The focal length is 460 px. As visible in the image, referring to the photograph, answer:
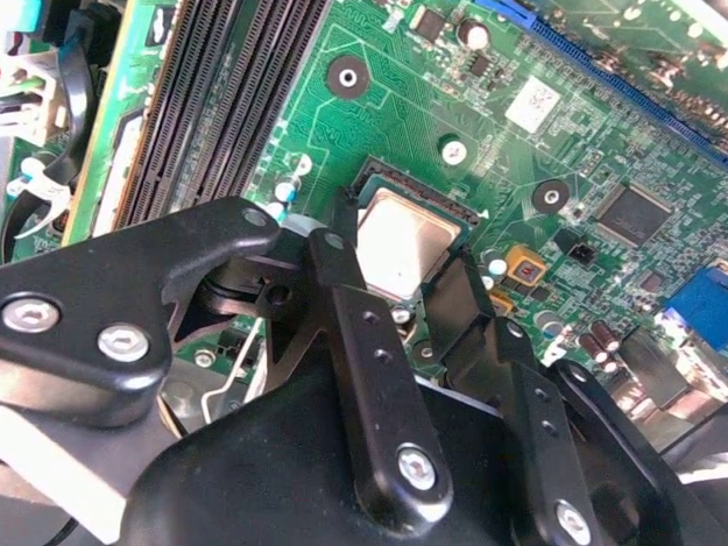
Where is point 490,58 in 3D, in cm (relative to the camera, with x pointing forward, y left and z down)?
(12.9, -3.6, -6.0)

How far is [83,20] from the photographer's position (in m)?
0.104

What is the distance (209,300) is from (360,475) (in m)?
0.057

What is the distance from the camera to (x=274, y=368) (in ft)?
0.352

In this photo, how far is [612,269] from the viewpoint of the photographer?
0.544 feet

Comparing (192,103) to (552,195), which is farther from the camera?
(552,195)

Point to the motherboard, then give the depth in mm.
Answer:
[380,101], 135 mm

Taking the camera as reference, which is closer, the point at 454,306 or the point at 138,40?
the point at 138,40

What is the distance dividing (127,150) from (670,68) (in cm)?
12.5

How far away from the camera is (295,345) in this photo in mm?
101

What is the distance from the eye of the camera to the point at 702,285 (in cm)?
16.3

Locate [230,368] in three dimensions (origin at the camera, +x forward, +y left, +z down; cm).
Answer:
(18.5, 5.4, 3.8)

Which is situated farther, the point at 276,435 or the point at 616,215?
the point at 616,215

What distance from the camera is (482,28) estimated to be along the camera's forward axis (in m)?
0.114

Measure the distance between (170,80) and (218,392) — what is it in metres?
0.117

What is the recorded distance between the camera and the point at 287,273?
0.347 ft

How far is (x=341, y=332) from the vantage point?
82 mm

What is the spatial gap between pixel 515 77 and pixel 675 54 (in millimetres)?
58
